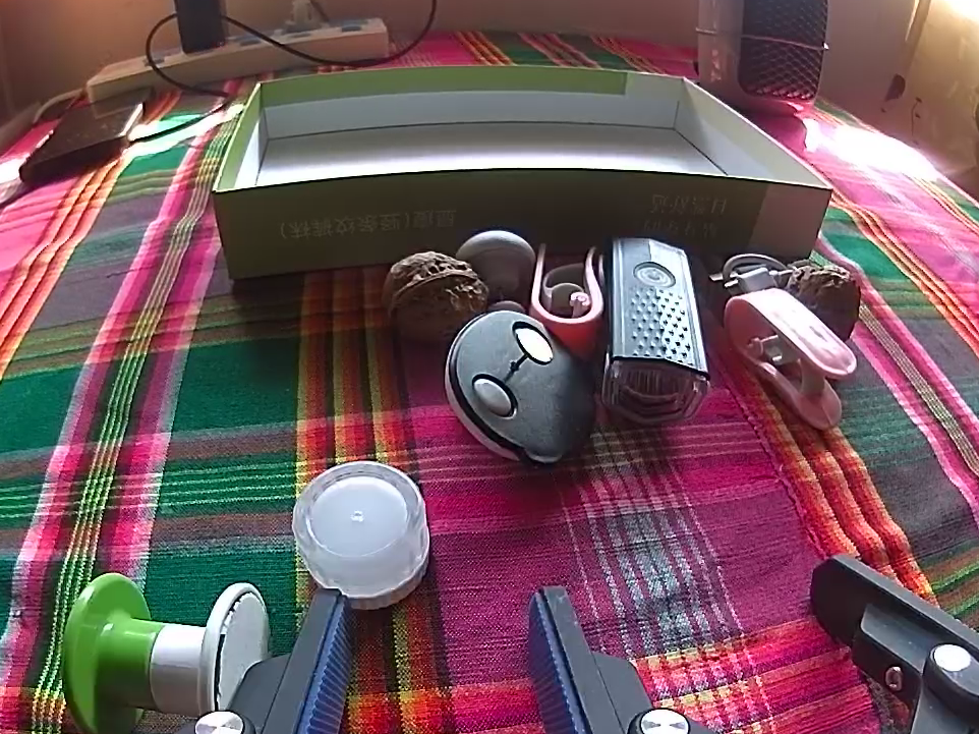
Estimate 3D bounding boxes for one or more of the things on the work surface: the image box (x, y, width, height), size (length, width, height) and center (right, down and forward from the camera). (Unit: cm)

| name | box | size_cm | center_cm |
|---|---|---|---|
| black round case | [445, 309, 151, 156] | [3.9, 3.6, 2.3] | [0.7, 0.9, 15.5] |

